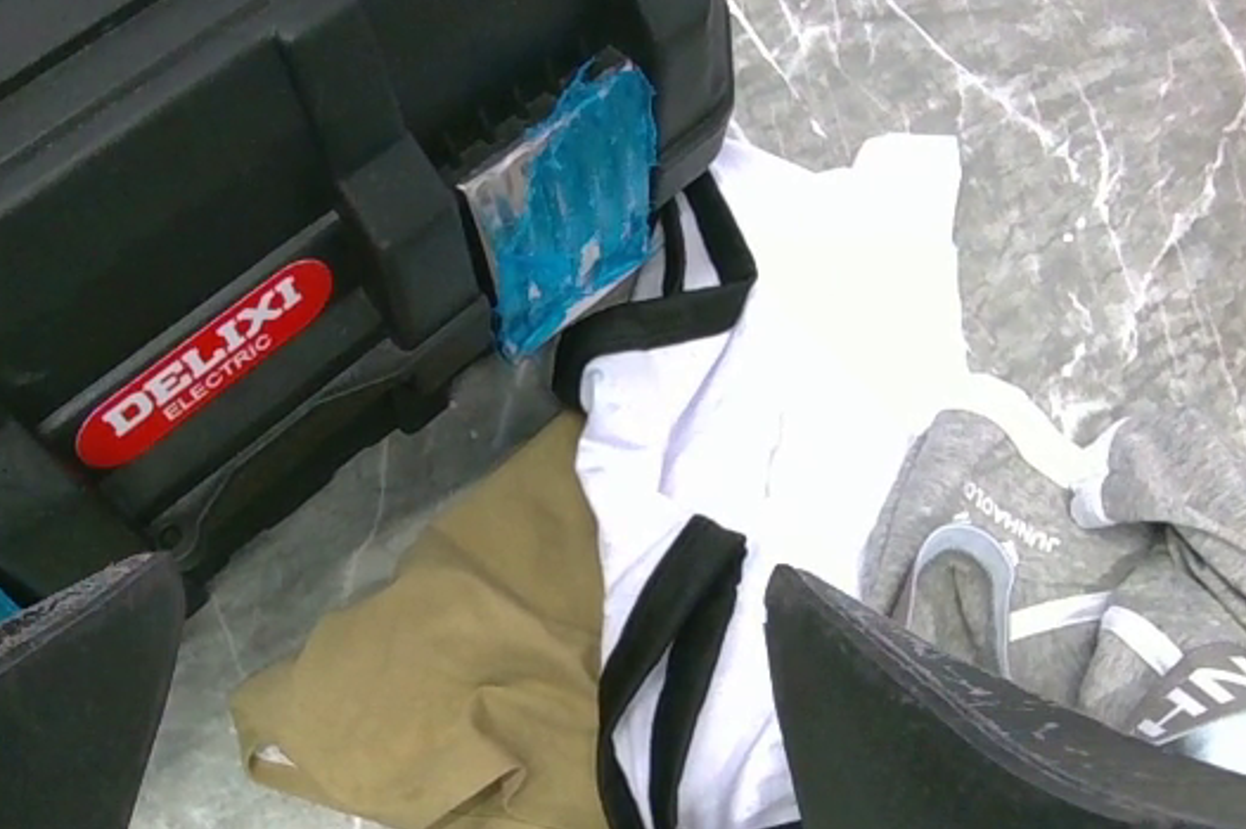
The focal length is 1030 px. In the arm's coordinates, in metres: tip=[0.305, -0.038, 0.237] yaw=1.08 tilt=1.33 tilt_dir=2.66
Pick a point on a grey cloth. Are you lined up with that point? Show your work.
Grey cloth: pixel (1138, 588)
Spot straight below the gripper: (521, 792)
Error right in the picture ≈ 0.216 m
Error up in the picture ≈ 0.068 m
Picture right, in the arm's axes = (cos(yaw), sin(yaw)) = (cos(1.08), sin(1.08)) = (0.471, 0.882)
Picture up, in the arm's axes = (-sin(yaw), cos(yaw)) = (-0.882, 0.471)
Move = error right × picture right + error up × picture up = 0.216 × (0.471, 0.882) + 0.068 × (-0.882, 0.471) = (0.042, 0.223) m
Goal = tip + move = (0.305, -0.038) + (0.042, 0.223) = (0.347, 0.185) m
Distance to move = √(0.042² + 0.223²) = 0.227 m
Lined up (within 0.02 m)? 0.227 ≥ 0.02, so no
